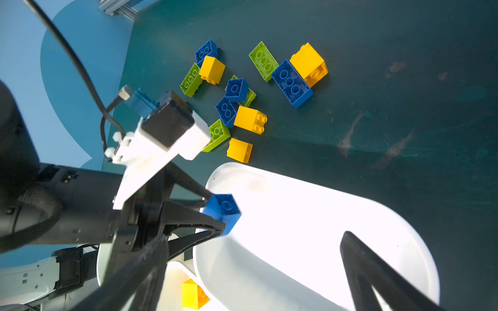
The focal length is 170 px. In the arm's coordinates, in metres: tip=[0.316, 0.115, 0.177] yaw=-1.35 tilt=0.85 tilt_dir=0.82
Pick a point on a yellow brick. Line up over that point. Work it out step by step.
Yellow brick: pixel (306, 61)
Spot straight below the gripper: (315, 207)
Gap right in the picture ≈ 0.010 m (as if seen from straight overhead; perspective puts the point's pixel left of the landing spot)
Gap up in the picture ≈ 0.181 m
Picture right, in the arm's axes = (cos(yaw), sin(yaw)) = (cos(-1.35), sin(-1.35)) = (0.219, -0.976)
Picture up, in the arm's axes = (-sin(yaw), cos(yaw)) = (0.976, 0.219)
Move = gap right * picture right + gap up * picture up = 0.010 * (0.219, -0.976) + 0.181 * (0.976, 0.219) = (0.179, 0.030) m
Goal = tip + move = (0.316, 0.115) + (0.179, 0.030) = (0.495, 0.145) m
Distance to move = sqrt(0.179^2 + 0.030^2) = 0.181 m
Lined up before moving (within 0.02 m)? 0.181 >= 0.02, so no
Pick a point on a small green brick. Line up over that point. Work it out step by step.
Small green brick: pixel (191, 83)
Spot straight below the gripper: (315, 207)
Gap right in the picture ≈ -0.249 m
Gap up in the picture ≈ 0.237 m
Picture right, in the arm's axes = (cos(yaw), sin(yaw)) = (cos(-1.35), sin(-1.35)) = (0.219, -0.976)
Picture up, in the arm's axes = (-sin(yaw), cos(yaw)) = (0.976, 0.219)
Move = gap right * picture right + gap up * picture up = -0.249 * (0.219, -0.976) + 0.237 * (0.976, 0.219) = (0.177, 0.295) m
Goal = tip + move = (0.316, 0.115) + (0.177, 0.295) = (0.493, 0.410) m
Distance to move = sqrt(0.177^2 + 0.295^2) = 0.344 m
Lined up before moving (within 0.02 m)? 0.344 >= 0.02, so no
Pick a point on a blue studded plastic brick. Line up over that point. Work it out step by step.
Blue studded plastic brick: pixel (293, 85)
Spot straight below the gripper: (315, 207)
Gap right in the picture ≈ -0.014 m
Gap up in the picture ≈ 0.160 m
Picture right, in the arm's axes = (cos(yaw), sin(yaw)) = (cos(-1.35), sin(-1.35)) = (0.219, -0.976)
Picture up, in the arm's axes = (-sin(yaw), cos(yaw)) = (0.976, 0.219)
Move = gap right * picture right + gap up * picture up = -0.014 * (0.219, -0.976) + 0.160 * (0.976, 0.219) = (0.153, 0.049) m
Goal = tip + move = (0.316, 0.115) + (0.153, 0.049) = (0.469, 0.164) m
Distance to move = sqrt(0.153^2 + 0.049^2) = 0.161 m
Lined up before moving (within 0.02 m)? 0.161 >= 0.02, so no
